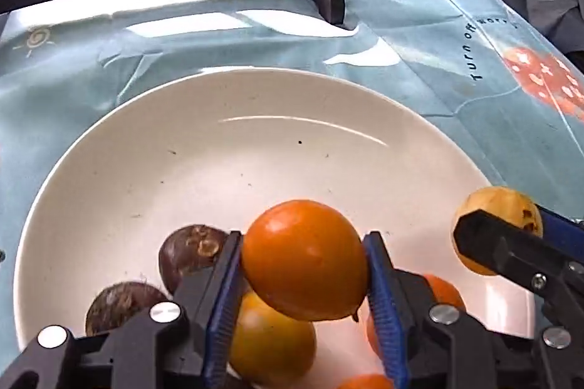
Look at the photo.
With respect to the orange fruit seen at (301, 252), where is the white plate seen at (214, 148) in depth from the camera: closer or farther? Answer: Farther
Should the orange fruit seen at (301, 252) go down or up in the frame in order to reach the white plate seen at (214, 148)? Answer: Up
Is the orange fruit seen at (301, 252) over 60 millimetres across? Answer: No
